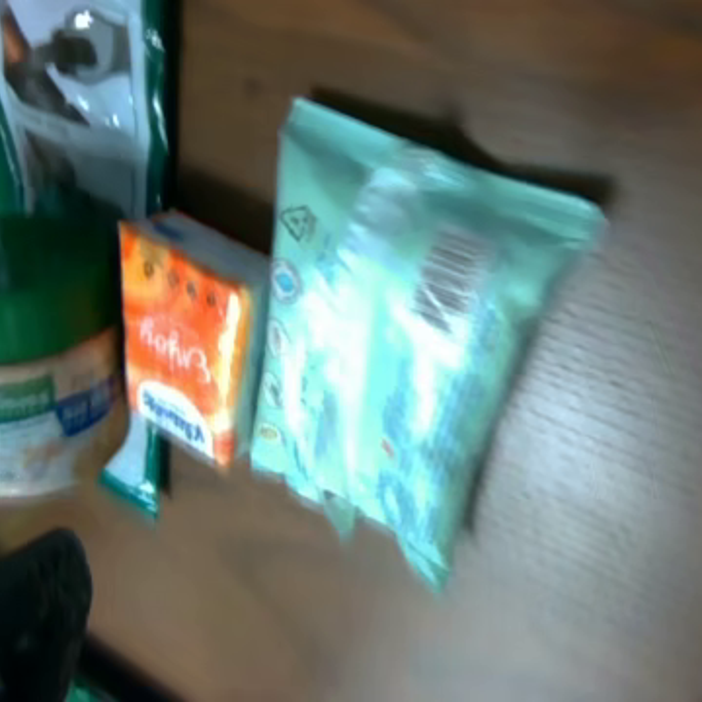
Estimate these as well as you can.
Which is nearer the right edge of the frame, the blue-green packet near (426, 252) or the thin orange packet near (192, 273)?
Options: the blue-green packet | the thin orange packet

the blue-green packet

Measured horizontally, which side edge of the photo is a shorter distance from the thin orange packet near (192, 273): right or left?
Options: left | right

left

